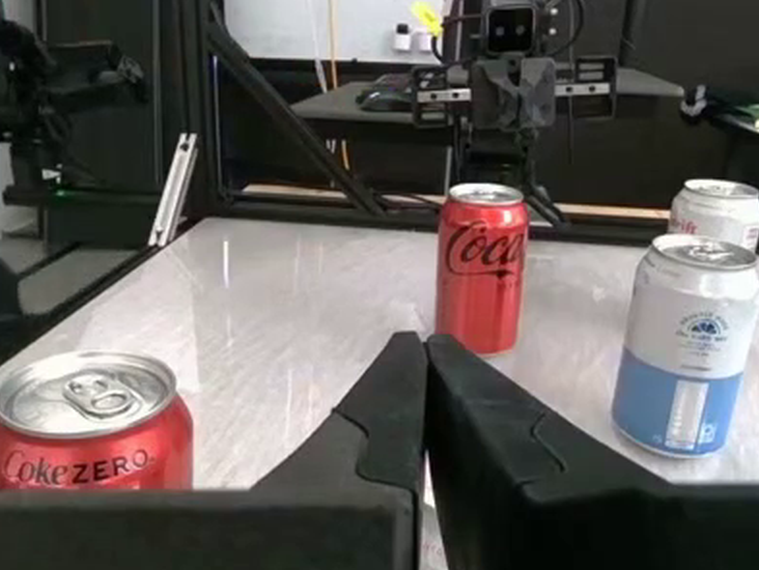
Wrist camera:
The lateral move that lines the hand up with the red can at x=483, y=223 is 6.6 cm to the right.
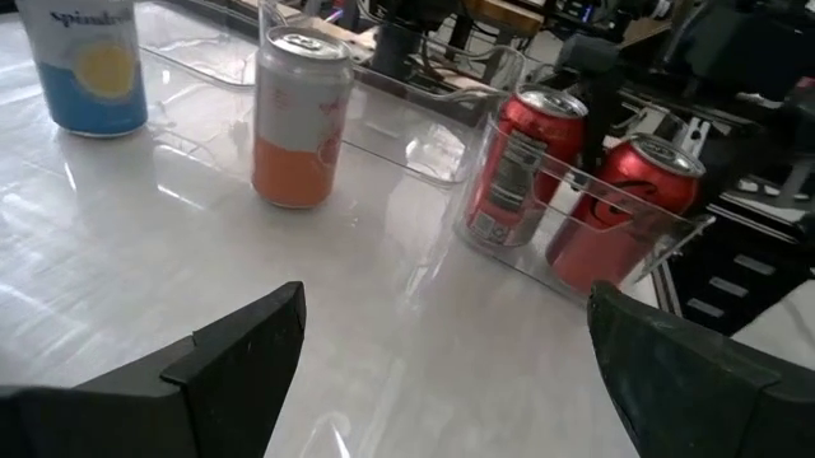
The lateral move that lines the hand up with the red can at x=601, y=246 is 13.3 cm to the right.
